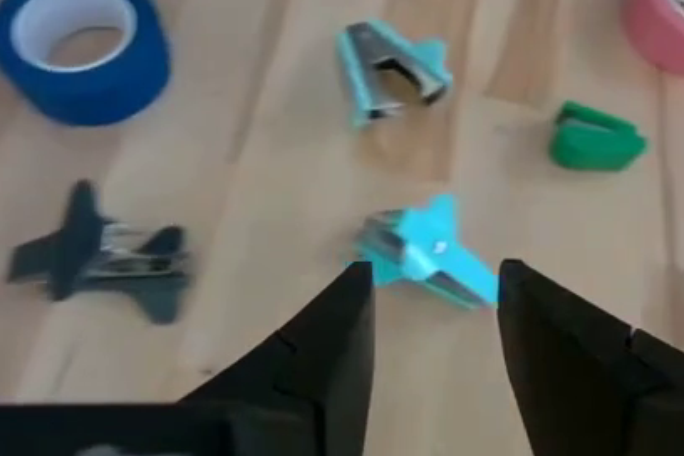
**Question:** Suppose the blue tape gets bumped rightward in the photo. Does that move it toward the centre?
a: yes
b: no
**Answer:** a: yes

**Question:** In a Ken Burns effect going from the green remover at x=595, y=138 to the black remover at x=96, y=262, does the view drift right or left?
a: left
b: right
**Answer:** a: left

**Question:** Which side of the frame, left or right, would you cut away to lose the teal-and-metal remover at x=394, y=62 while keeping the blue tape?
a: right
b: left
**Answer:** a: right

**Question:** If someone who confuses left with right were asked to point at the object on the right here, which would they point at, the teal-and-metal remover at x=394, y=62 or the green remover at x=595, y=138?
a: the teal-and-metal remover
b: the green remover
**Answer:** a: the teal-and-metal remover

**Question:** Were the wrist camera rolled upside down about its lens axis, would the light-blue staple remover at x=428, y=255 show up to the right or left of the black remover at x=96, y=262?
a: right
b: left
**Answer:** b: left

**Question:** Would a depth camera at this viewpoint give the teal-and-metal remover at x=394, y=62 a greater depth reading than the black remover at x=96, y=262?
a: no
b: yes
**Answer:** b: yes

